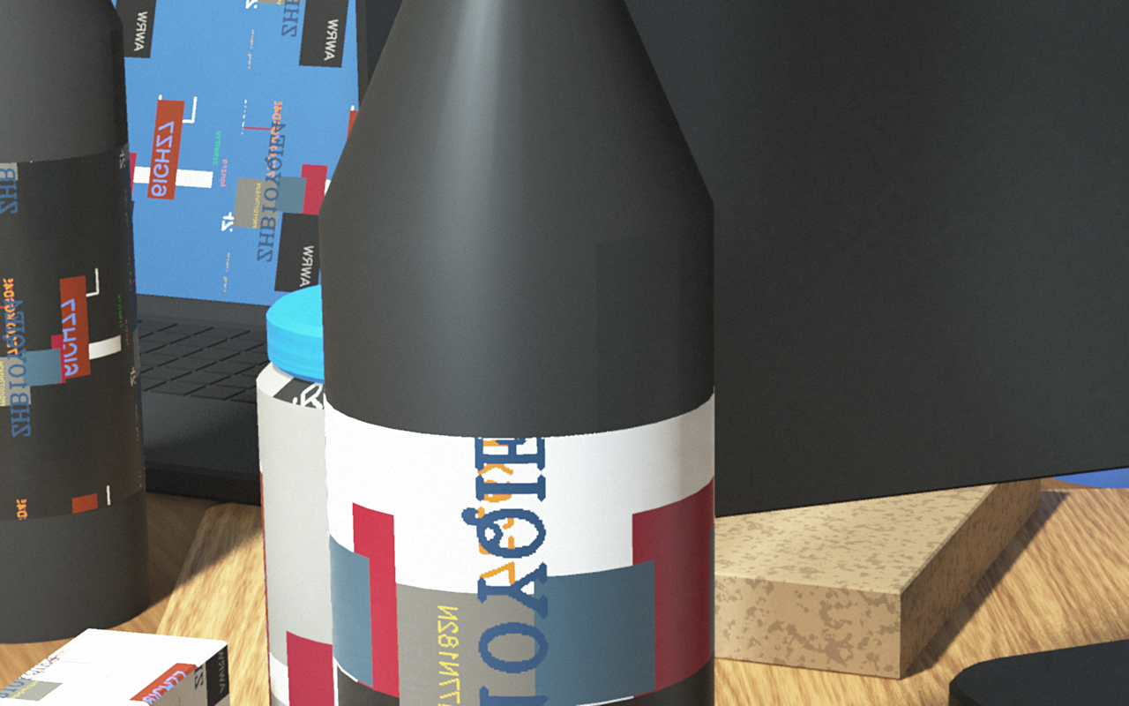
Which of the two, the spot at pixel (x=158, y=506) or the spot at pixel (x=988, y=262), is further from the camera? the spot at pixel (x=158, y=506)
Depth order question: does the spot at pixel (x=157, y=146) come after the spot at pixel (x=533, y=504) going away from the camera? yes
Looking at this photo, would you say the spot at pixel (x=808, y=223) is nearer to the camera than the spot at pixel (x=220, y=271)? yes
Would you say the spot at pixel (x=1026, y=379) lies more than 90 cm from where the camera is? no
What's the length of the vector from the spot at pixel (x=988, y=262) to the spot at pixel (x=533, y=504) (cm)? 20 cm
